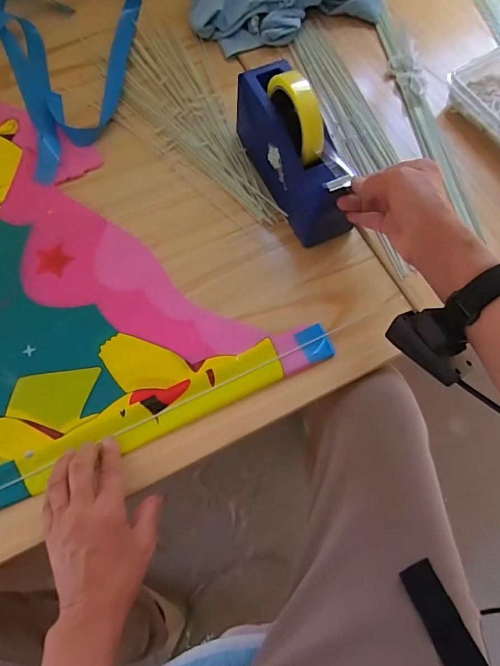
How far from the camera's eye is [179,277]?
52.6 cm

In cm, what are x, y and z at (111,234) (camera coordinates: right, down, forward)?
(-17.1, -12.1, 54.2)

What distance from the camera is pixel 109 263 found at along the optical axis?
533 mm

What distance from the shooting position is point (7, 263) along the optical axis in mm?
522

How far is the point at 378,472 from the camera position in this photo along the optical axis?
0.445m

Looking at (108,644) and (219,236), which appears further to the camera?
(219,236)

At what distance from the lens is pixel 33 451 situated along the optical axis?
0.449 meters

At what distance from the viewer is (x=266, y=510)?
0.929m

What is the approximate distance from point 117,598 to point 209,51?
0.703 m

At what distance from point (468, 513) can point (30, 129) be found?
1.071 meters

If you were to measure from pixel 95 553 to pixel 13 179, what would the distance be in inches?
18.22

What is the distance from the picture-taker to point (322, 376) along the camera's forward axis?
19.13 inches

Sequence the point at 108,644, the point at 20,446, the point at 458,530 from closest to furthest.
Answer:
the point at 108,644 → the point at 20,446 → the point at 458,530

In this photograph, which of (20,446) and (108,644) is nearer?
(108,644)

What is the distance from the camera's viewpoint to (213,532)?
0.898m

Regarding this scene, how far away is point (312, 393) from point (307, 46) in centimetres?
52.5

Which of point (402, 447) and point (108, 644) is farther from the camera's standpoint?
point (402, 447)

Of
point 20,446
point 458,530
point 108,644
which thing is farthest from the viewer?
point 458,530

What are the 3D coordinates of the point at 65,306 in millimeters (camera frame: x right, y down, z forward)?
(-215, -31, 514)

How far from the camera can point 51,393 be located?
1.563ft

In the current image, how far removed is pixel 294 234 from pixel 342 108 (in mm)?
213

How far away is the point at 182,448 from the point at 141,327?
147mm

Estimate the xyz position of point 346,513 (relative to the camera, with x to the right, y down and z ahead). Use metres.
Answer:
(0.095, 0.178, 0.434)
